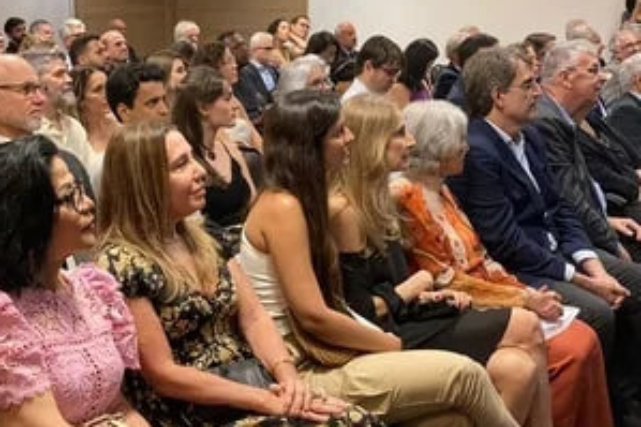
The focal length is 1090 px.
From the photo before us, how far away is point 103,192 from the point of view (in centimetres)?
247

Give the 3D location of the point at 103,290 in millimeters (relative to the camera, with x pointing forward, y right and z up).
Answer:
(2191, -439, -156)

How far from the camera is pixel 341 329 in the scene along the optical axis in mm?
2774

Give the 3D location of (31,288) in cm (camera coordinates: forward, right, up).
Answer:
(201, -54, -14)

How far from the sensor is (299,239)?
2.76m

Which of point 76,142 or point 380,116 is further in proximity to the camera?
point 76,142

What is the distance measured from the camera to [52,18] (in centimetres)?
1189

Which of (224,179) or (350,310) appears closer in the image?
(350,310)

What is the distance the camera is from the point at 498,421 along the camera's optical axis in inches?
107

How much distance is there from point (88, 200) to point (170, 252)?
39 cm

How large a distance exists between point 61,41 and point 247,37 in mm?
3137

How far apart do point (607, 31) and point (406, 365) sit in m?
9.12

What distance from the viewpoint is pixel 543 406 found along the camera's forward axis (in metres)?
3.06

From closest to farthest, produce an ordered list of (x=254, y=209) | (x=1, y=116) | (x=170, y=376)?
1. (x=170, y=376)
2. (x=254, y=209)
3. (x=1, y=116)

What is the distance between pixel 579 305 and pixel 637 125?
1.89m

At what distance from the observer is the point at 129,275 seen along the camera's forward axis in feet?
7.60

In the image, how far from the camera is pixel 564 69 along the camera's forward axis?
4348 millimetres

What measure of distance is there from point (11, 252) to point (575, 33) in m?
6.16

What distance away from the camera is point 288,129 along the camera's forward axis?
284cm

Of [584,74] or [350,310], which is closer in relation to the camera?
[350,310]

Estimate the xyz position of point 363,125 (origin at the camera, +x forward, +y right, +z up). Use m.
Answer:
(3.06, 0.11, 0.24)

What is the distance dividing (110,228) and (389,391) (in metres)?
0.76

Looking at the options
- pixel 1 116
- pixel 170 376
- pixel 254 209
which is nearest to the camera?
pixel 170 376
